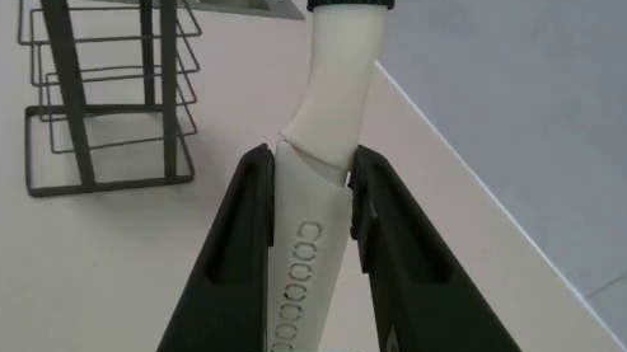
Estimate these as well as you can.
The depth of point (34, 324) is 271mm.
In camera coordinates, point (291, 270) has a depth of 127mm.
Point (9, 38) lies at roughly 458mm from the camera.
Point (168, 41) appears at a camera distance of 296mm.
The range from the camera to point (104, 153) is 379mm.
In the comparison between point (550, 215) and point (155, 244), the closer to the camera is point (155, 244).
As the crow flies, point (34, 324) to point (104, 153) is 165mm.
The estimated distance from point (155, 244) to point (291, 270) is 243mm.
